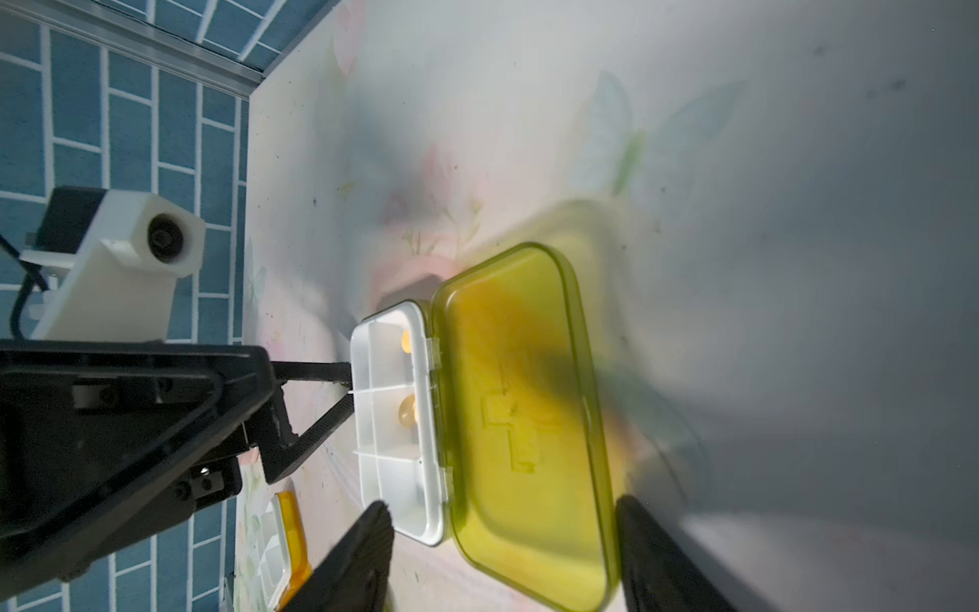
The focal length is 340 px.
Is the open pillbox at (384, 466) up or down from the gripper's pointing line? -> down
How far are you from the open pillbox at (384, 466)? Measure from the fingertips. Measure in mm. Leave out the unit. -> 72
